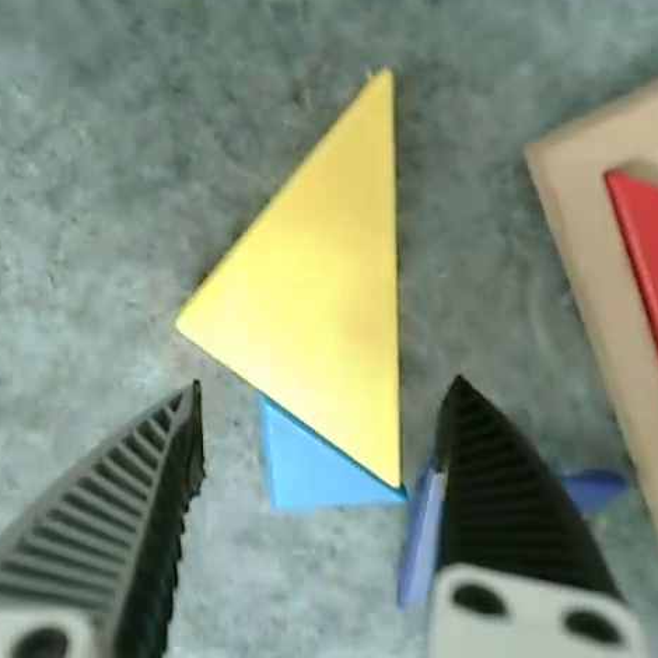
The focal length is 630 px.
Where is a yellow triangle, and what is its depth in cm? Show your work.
Position in the image: (319, 286)
Opposite edges: (207, 281), (396, 277)
Size in the image = √((396 − 207)² + (281 − 277)²) = 189 px
True size ≈ 4.4 cm
Distance = focal length × true size ÷ size in the image = 630 × 4.4 ÷ 189 = 14.7 cm
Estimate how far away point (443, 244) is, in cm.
15.6
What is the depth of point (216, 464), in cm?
16.7
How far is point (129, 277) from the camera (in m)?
0.165
